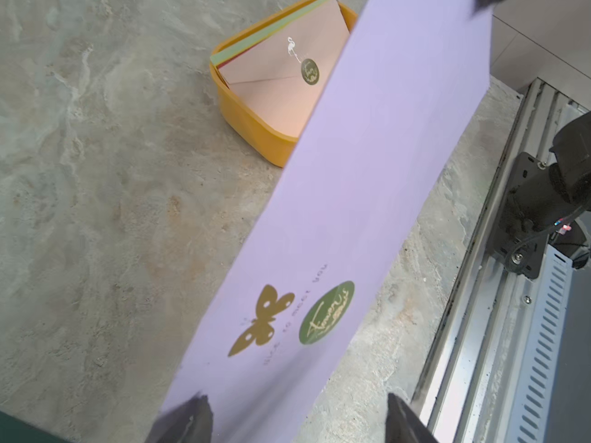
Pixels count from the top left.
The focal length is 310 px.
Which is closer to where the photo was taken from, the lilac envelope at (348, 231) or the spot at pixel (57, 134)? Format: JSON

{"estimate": "lilac envelope at (348, 231)"}

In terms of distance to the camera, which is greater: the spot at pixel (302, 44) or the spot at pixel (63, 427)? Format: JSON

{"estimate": "spot at pixel (302, 44)"}

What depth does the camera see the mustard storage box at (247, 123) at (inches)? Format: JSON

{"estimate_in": 13.7}

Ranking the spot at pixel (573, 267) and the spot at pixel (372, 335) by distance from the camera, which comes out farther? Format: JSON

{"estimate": "spot at pixel (573, 267)"}

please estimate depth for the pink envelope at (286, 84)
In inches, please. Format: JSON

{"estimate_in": 14.5}

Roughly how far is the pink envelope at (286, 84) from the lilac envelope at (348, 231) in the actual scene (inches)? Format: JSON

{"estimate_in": 11.9}

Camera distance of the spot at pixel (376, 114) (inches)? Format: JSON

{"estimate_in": 3.4}

